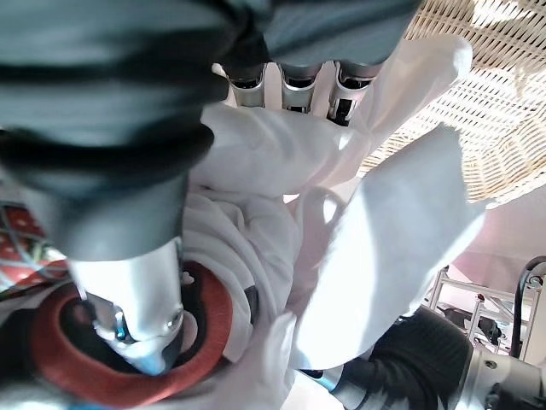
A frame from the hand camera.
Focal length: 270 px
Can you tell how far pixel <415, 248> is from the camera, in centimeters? About 12.1 cm.
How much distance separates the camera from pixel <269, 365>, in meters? About 0.117 m.
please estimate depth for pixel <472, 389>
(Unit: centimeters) About 16.8 cm.
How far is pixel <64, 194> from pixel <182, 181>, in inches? About 0.9 in.
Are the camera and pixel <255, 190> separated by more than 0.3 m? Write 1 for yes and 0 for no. 0
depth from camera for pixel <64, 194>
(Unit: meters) About 0.052 m.
